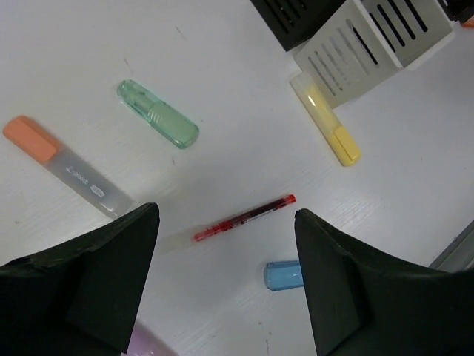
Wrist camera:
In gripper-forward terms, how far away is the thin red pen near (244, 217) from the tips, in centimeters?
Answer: 7 cm
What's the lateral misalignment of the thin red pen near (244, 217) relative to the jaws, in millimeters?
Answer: right: 12 mm
